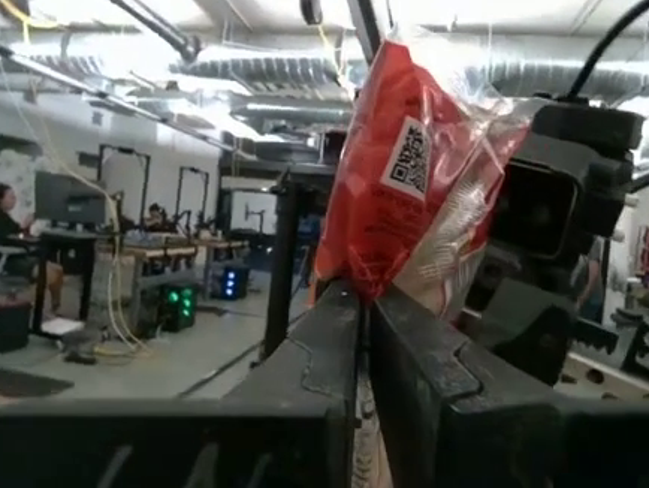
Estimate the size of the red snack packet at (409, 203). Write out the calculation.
Actual span: about 5.1 cm
Edges: (376, 297), (455, 79)
Apparent span = sqrt((455 - 376)^2 + (297 - 79)^2) = 232 px
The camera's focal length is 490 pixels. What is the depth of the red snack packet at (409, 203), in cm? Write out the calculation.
Depth = focal length * actual span / apparent span = 490 * 5.1 / 232 = 10.8 cm
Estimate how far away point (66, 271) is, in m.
4.636
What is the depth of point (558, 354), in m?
0.185
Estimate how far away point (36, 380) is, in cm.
343.0
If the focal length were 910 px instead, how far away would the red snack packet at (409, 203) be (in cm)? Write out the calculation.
Depth = focal length * actual span / apparent span = 910 * 5.1 / 232 = 20.0 cm
